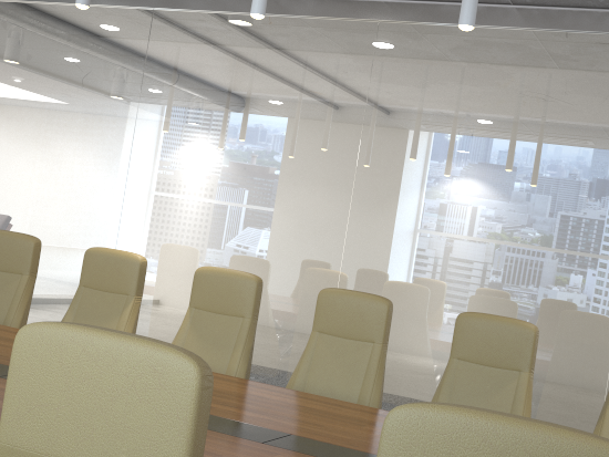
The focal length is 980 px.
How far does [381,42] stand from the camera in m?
7.31

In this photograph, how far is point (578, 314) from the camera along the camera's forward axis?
6601mm

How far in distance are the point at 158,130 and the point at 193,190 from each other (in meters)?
0.61

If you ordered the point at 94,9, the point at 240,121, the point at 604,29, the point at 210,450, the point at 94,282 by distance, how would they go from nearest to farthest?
1. the point at 210,450
2. the point at 94,282
3. the point at 604,29
4. the point at 240,121
5. the point at 94,9

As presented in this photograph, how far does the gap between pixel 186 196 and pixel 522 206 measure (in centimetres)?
269

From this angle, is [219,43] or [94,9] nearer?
[219,43]

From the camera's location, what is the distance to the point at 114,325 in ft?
19.4

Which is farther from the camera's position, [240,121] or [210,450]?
[240,121]

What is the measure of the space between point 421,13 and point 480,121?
92 centimetres

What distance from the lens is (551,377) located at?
6.64m

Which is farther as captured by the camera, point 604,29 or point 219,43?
point 219,43

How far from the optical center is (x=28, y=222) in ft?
27.9

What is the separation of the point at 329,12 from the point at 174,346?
19.5 feet

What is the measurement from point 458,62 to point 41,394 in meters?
5.61

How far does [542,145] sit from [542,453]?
5.48 meters

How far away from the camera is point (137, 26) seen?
26.9ft

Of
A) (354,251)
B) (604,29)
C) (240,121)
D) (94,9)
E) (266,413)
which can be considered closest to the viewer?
(266,413)

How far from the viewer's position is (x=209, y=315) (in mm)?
5705

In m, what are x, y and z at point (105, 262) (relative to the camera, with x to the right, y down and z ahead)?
(-1.21, 0.21, 6.02)

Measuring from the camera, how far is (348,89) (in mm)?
7391

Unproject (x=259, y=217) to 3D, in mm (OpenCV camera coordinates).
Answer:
(-347, -86, 7609)

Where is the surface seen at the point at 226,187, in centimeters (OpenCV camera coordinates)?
(-62, -32, 775)

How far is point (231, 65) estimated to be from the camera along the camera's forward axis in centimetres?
781
